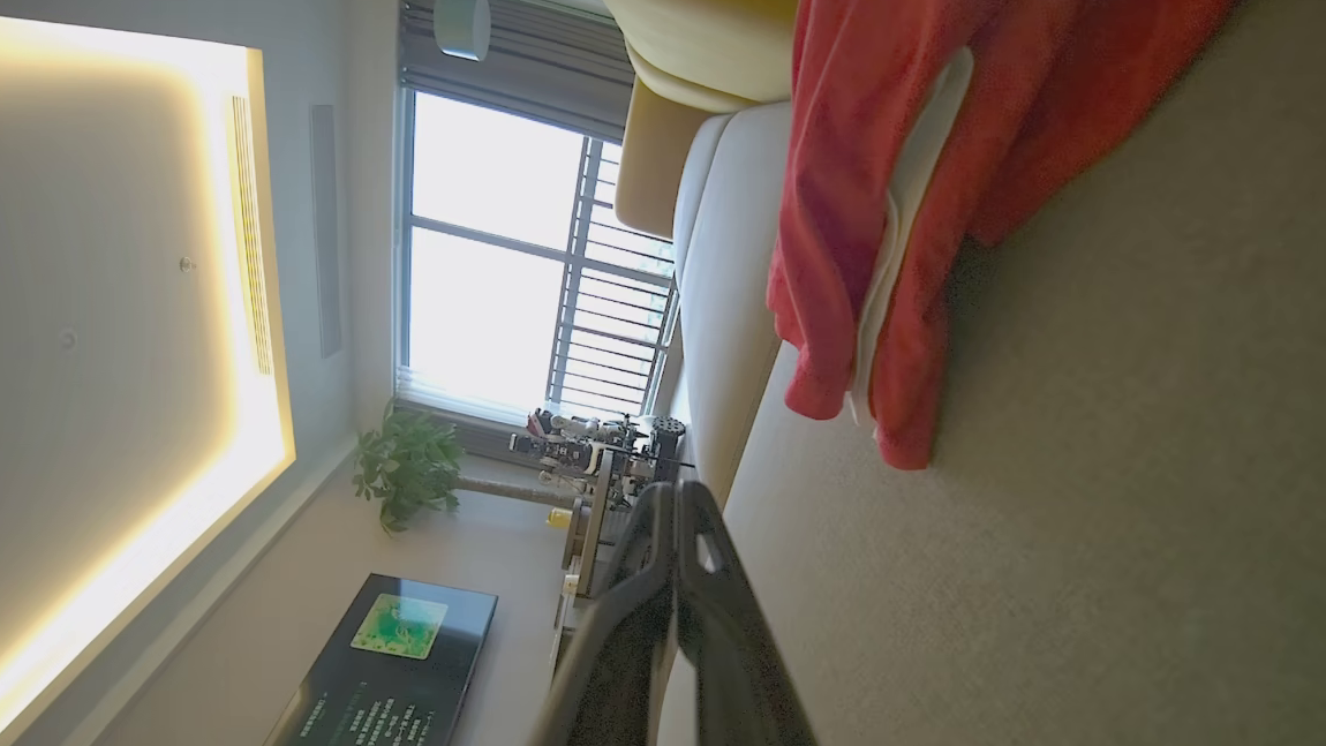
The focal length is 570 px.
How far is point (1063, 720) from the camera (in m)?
0.151
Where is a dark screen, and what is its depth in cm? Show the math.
Pixel: (374, 694)
Opposite edges: (308, 674), (455, 723)
Apparent size = √((455 − 308)² + (723 − 674)²) = 155 px
Physical size ≈ 75.9 cm
Depth = focal length × physical size / apparent size = 570 × 75.9 / 155 = 279.1 cm
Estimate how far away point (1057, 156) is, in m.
0.163
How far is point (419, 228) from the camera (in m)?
4.021
